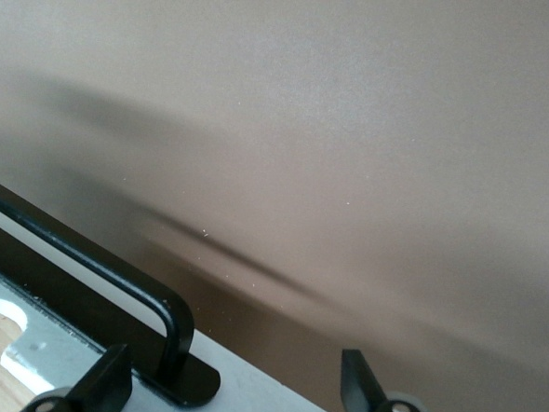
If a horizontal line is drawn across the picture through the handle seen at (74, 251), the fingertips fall below it.
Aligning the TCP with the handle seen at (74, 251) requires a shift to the left.
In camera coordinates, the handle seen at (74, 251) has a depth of 6.1 inches.
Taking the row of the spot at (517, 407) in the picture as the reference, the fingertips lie above it.
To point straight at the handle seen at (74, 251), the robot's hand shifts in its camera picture up.
